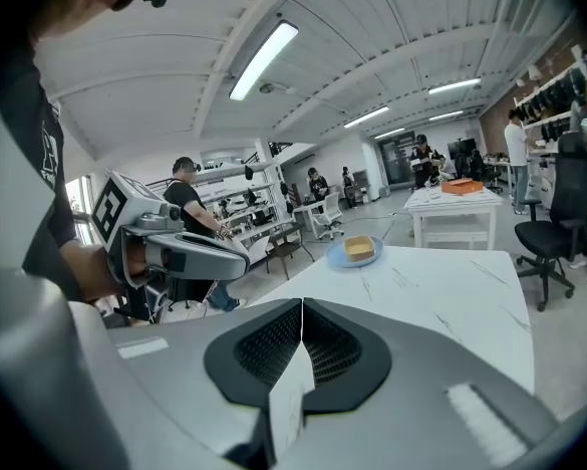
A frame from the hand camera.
**Along the viewing direction, how far away is point (x=383, y=132) (m)?**
4.42 m

**I need to know if point (x=361, y=204) is closer than 4 m to the camera. (Y/N)**
N

**What's the z-distance of point (x=345, y=126) from the camera (m)?**
3.25 m

**depth from camera for point (x=321, y=136)
Report lengths in m.**
4.42 m

**checking depth order, point (x=380, y=138) or point (x=380, y=296) nearer the camera?**
Point (x=380, y=296)

